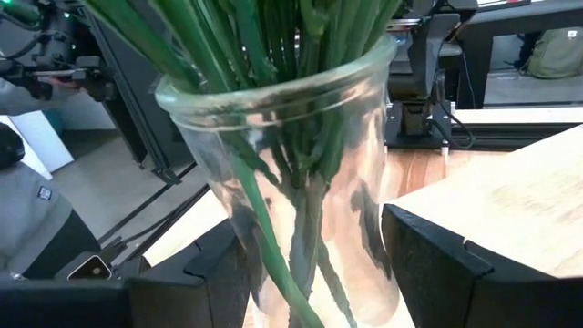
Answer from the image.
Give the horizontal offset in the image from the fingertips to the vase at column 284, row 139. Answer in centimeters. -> Close to 1.3 cm to the left.
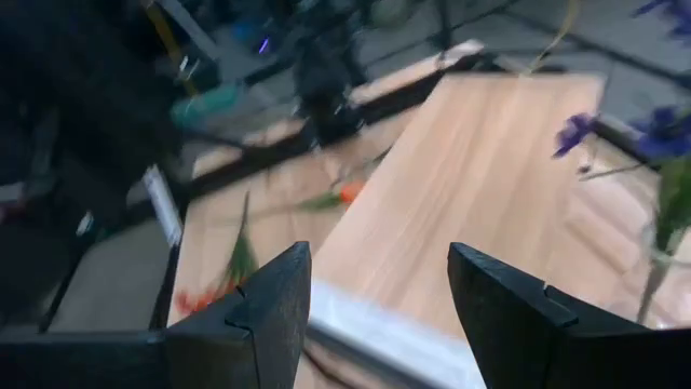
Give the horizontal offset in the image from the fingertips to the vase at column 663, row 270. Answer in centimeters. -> Close to 22.6 cm to the right.
